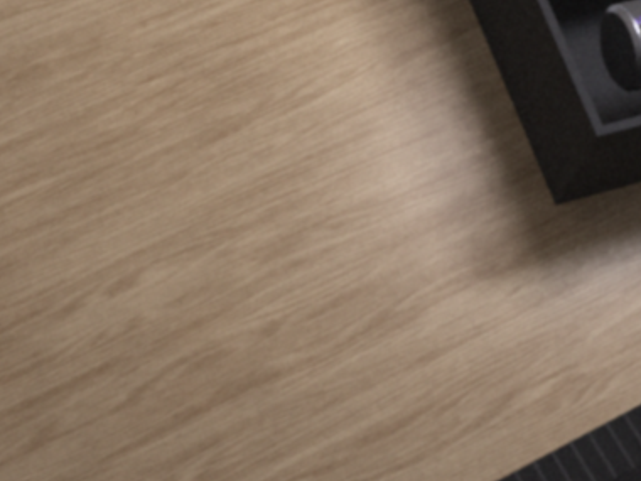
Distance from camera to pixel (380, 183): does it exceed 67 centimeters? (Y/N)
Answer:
Y
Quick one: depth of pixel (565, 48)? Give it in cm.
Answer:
About 119 centimeters
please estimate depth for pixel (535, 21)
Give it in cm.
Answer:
About 121 centimeters
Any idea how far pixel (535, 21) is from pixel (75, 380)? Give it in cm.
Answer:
About 44 centimeters
